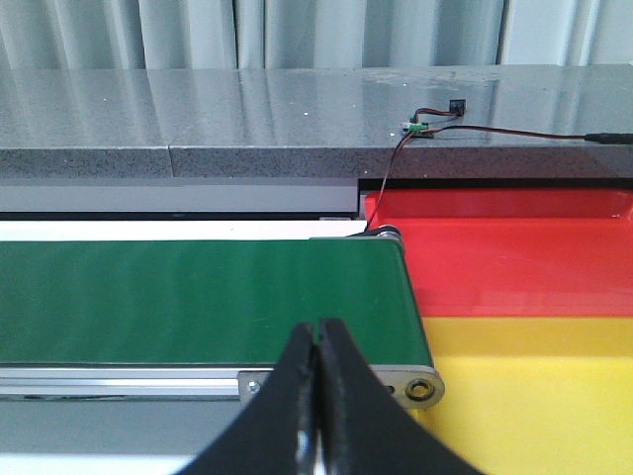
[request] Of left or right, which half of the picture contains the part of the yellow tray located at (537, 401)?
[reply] Right.
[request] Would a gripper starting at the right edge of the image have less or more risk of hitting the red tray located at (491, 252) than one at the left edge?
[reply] More.
